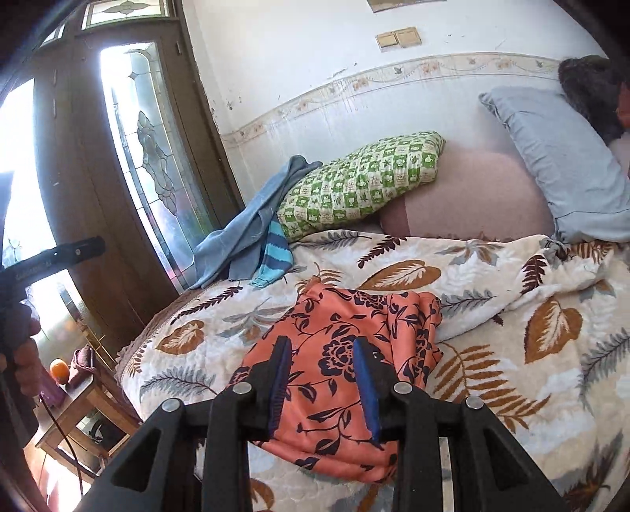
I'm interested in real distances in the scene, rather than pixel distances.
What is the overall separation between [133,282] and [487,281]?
1.21 m

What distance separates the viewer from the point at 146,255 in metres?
0.88

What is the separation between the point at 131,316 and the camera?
818 millimetres

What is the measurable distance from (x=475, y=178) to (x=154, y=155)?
4.251 feet

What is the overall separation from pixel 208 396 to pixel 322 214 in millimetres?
549

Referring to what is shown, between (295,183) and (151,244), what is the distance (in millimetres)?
709

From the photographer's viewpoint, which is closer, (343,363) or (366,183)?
(343,363)

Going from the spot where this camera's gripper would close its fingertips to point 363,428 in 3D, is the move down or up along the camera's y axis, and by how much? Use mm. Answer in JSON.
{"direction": "down", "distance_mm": 97}

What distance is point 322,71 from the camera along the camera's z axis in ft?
2.52

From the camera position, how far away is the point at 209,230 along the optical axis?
1.16 metres

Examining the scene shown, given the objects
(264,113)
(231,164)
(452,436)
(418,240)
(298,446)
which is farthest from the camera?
(231,164)

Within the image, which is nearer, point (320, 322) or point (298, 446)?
point (298, 446)

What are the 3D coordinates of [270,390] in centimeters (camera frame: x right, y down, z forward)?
(-1.8, 4.1, 8.0)

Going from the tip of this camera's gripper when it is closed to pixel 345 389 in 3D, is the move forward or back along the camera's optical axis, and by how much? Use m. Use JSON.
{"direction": "forward", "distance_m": 0.104}

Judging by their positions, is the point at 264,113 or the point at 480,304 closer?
the point at 480,304

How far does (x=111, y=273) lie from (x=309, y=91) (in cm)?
117.0

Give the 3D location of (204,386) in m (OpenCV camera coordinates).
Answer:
(-0.191, 0.183, 0.344)

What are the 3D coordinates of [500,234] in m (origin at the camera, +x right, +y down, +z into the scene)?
(0.469, -0.110, 0.490)

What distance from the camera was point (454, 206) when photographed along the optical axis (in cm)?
55.8

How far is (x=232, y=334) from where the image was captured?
46.0cm

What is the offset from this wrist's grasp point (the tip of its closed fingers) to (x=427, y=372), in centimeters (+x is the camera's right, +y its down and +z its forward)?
(11.5, 6.6, 9.8)

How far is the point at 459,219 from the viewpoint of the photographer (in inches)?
21.86

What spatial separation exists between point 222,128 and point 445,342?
144.1 cm

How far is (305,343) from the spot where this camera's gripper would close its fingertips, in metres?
0.20

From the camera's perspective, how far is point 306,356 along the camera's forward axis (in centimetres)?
29.8

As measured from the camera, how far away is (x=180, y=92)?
0.86 metres

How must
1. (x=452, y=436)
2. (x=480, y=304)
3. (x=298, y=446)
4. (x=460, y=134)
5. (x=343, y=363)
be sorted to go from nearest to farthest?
(x=452, y=436)
(x=298, y=446)
(x=343, y=363)
(x=480, y=304)
(x=460, y=134)
